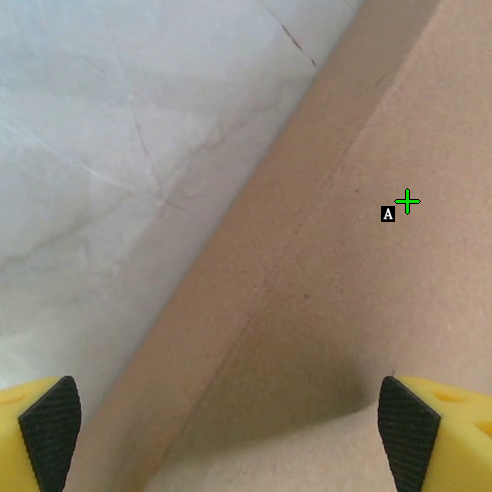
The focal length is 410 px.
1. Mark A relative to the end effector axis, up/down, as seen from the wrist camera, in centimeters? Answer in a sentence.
Offset is 3.8 cm up.
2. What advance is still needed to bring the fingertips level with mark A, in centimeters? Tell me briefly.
Approximately 2.5 cm.
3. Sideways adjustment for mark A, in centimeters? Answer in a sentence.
My estimate is 4.4 cm right.
